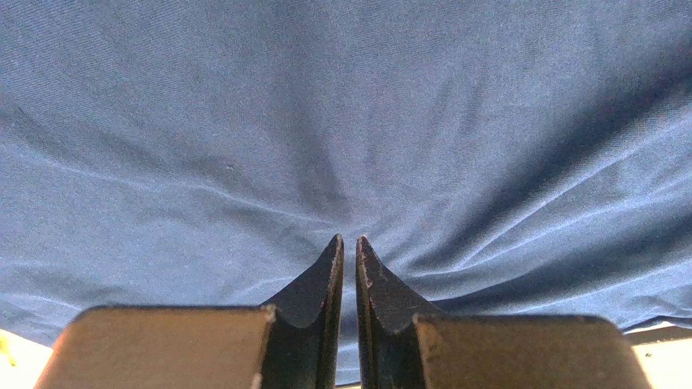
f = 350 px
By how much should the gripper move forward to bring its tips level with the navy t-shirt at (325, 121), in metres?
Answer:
Approx. 0.026 m.
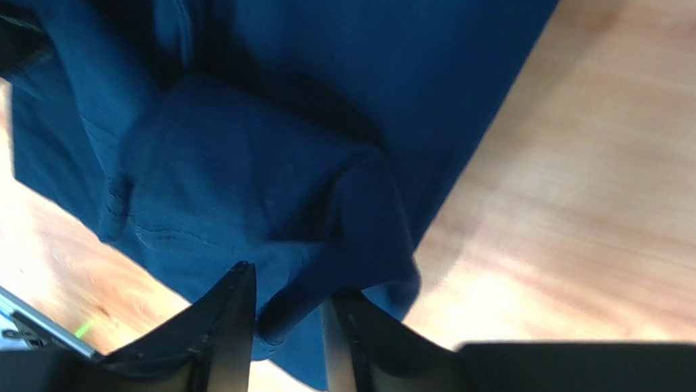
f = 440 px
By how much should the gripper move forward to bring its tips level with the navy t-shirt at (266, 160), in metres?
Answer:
Approx. 0.019 m.
